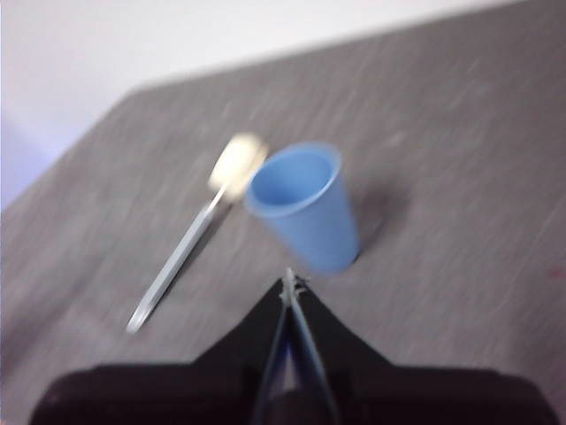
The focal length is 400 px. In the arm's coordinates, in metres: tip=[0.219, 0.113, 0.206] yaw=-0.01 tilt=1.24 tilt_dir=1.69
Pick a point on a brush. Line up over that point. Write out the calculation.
Brush: at (195, 237)
Where the gripper would land: below the image
Gap right in the image: about -0.190 m
Gap up in the image: about 0.262 m
Image right, in the arm's axes = (cos(yaw), sin(yaw)) = (cos(-0.01), sin(-0.01)) = (1.000, -0.010)
Image up, in the arm's axes = (-sin(yaw), cos(yaw)) = (0.010, 1.000)
Move = gap right * image right + gap up * image up = -0.190 * (1.000, -0.010) + 0.262 * (0.010, 1.000) = (-0.187, 0.264) m
Target = tip + move = (0.219, 0.113) + (-0.187, 0.264) = (0.032, 0.377) m
Length of the move = sqrt((-0.187)^2 + 0.264^2) = 0.324 m
Lined up before moving (within 0.02 m)? 0.324 >= 0.02, so no
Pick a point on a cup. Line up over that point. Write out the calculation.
Cup: at (304, 204)
Where the gripper would land: below the image
Gap right in the image: about -0.018 m
Gap up in the image: about 0.145 m
Image right, in the arm's axes = (cos(yaw), sin(yaw)) = (cos(-0.01), sin(-0.01)) = (1.000, -0.010)
Image up, in the arm's axes = (-sin(yaw), cos(yaw)) = (0.010, 1.000)
Move = gap right * image right + gap up * image up = -0.018 * (1.000, -0.010) + 0.145 * (0.010, 1.000) = (-0.017, 0.145) m
Target = tip + move = (0.219, 0.113) + (-0.017, 0.145) = (0.202, 0.258) m
Length of the move = sqrt((-0.017)^2 + 0.145^2) = 0.146 m
Lined up before moving (within 0.02 m)? 0.146 >= 0.02, so no
